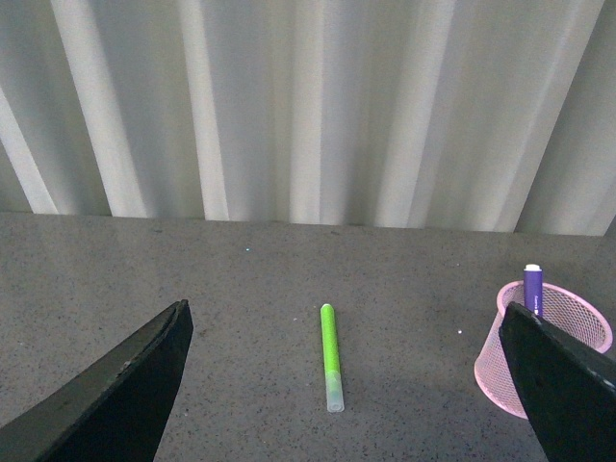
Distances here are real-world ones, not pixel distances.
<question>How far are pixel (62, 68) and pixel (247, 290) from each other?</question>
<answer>about 429 mm</answer>
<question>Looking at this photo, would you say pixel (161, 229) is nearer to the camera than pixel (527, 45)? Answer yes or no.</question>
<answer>no</answer>
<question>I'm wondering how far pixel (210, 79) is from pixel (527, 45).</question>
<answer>about 427 mm</answer>
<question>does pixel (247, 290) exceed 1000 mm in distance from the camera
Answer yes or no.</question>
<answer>no</answer>
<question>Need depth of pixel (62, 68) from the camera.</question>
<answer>about 559 mm</answer>
